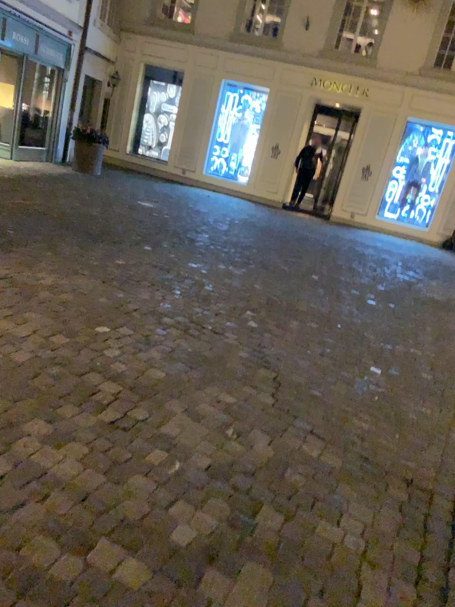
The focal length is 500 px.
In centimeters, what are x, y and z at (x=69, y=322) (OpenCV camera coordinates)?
(-97, 16, 310)

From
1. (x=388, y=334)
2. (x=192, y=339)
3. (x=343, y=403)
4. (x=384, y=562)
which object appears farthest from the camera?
(x=388, y=334)

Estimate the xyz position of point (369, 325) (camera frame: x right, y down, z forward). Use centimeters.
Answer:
(132, 26, 466)

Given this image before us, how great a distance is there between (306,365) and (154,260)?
2131 millimetres

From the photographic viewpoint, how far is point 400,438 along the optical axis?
2670mm

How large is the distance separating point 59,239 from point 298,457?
3.61 meters

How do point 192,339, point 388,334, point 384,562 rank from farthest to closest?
point 388,334 → point 192,339 → point 384,562

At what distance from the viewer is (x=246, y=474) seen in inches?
81.3

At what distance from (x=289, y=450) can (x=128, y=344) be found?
1203 mm

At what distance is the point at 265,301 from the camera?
4.51 m

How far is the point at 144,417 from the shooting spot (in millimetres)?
2295

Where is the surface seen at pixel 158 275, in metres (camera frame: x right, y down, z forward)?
(-0.61, -0.20, 4.50)

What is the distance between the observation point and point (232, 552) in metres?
1.67

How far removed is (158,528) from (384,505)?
96 cm

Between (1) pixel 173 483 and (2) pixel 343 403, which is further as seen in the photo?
(2) pixel 343 403

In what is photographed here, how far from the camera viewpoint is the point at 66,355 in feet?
8.81

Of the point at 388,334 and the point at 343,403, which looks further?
the point at 388,334

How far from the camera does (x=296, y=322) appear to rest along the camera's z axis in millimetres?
4172

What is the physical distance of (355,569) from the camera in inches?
69.3

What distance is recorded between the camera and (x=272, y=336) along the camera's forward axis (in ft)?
12.3

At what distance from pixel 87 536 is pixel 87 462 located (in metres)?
0.37

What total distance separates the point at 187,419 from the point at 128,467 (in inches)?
18.1
